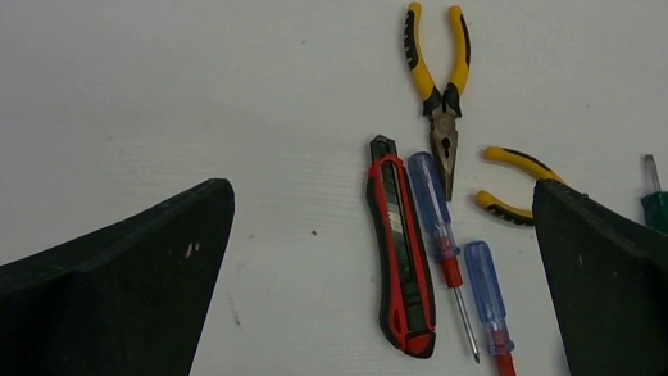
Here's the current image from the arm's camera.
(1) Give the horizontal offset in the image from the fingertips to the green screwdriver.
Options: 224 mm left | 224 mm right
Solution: 224 mm right
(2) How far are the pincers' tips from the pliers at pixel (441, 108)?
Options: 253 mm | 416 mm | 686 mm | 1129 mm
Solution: 253 mm
